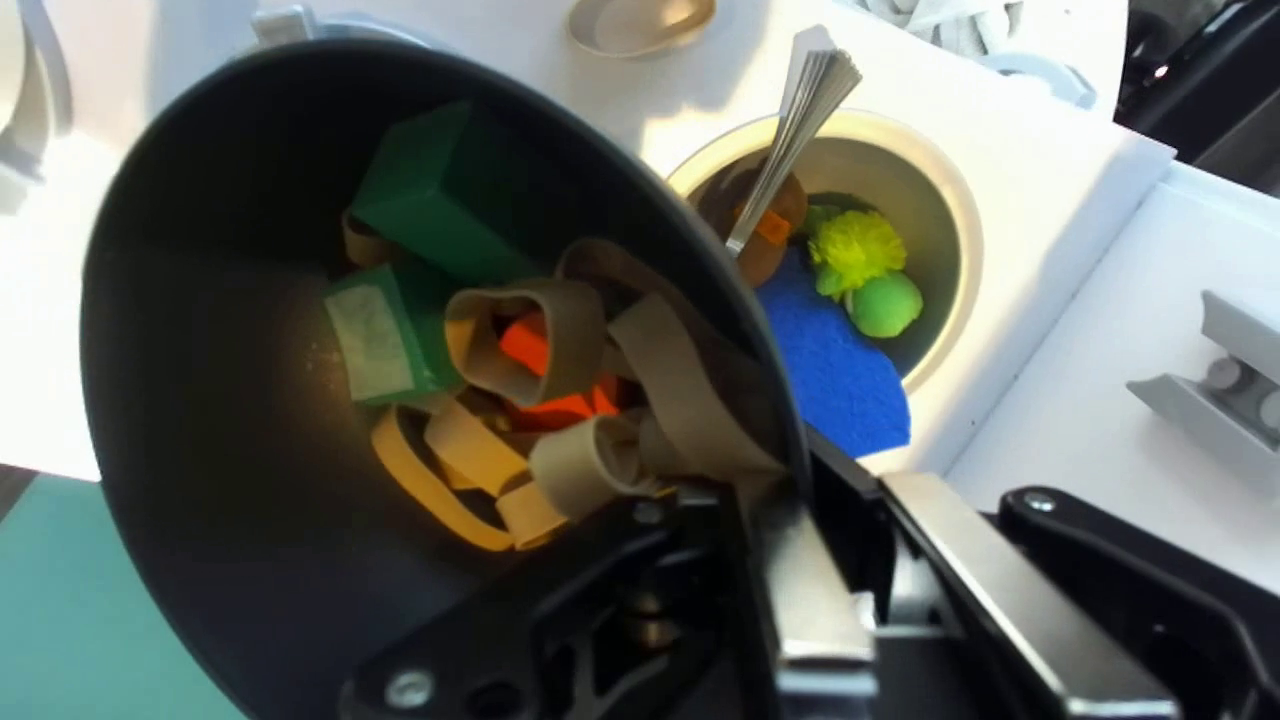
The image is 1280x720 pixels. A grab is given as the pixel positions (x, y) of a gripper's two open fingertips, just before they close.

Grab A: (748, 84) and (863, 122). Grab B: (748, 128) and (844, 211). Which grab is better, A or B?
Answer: A

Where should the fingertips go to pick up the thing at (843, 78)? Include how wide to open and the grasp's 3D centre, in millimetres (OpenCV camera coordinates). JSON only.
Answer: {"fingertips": [[748, 80], [862, 121]], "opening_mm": 49, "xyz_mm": [62, -99, 278]}

